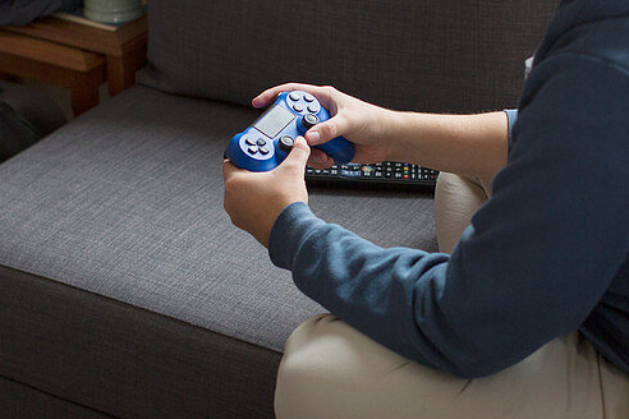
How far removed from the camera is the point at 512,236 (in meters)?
1.05

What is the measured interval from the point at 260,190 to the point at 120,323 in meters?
0.37

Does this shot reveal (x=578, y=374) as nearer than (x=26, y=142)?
Yes

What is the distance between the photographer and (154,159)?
6.14ft

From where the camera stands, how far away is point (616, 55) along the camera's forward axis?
1.02m

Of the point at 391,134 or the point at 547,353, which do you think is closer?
the point at 547,353

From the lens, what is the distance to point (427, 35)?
5.94 ft

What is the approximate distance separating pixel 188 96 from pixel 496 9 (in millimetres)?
534

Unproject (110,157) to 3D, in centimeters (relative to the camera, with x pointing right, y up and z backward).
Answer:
(-29, 7, -187)

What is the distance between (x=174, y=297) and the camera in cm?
158

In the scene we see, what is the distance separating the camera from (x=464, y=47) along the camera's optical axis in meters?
1.80

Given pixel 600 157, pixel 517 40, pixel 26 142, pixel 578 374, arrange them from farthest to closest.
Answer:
pixel 26 142 > pixel 517 40 > pixel 578 374 > pixel 600 157

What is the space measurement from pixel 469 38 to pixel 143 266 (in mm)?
549

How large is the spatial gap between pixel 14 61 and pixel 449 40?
783 millimetres

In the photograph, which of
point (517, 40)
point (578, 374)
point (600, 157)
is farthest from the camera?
point (517, 40)

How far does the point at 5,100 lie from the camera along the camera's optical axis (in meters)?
2.08

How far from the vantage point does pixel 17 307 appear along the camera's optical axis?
1665 mm

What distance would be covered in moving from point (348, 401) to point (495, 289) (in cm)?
22

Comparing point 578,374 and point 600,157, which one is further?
point 578,374

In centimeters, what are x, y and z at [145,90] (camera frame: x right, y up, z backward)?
(-27, 19, -207)

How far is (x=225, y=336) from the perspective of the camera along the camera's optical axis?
153 centimetres

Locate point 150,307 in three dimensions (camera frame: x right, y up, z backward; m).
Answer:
(-0.20, -0.12, -1.58)

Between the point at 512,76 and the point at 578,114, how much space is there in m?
0.78
